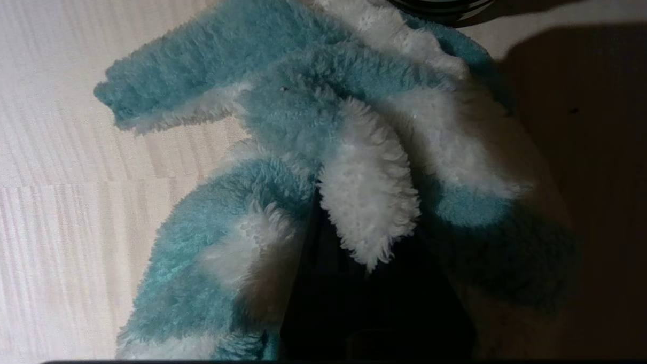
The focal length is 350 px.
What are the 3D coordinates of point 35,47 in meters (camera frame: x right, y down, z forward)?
(-0.173, -0.081, 0.207)

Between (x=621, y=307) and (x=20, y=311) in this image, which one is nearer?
(x=621, y=307)

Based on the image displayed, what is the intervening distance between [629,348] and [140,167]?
0.268m

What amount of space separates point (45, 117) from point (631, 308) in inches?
13.12

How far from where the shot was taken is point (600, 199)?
0.475 ft

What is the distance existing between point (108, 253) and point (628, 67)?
11.39 inches

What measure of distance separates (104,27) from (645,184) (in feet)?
0.903

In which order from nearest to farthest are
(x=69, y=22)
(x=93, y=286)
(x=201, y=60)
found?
(x=201, y=60)
(x=69, y=22)
(x=93, y=286)

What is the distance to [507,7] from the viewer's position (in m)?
0.137

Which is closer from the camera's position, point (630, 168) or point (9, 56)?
point (630, 168)

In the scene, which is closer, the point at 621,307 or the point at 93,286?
the point at 621,307

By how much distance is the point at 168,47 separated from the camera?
0.132 m

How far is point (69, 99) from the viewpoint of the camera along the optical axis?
20.8cm

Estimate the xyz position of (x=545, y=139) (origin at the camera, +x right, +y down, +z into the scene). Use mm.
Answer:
(95, -18, 145)

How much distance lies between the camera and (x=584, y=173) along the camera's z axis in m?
0.144

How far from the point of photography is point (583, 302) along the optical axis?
15.7cm

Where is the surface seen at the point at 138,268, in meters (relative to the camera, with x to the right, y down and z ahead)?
(-0.118, 0.055, 0.219)

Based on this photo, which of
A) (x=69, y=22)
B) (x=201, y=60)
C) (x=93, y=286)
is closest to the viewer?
(x=201, y=60)

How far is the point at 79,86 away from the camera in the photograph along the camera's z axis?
20.4cm

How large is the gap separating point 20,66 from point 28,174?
69 mm

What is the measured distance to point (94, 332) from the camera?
241 mm

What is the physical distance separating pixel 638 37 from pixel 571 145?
45 mm

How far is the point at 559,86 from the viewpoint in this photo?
0.454 feet
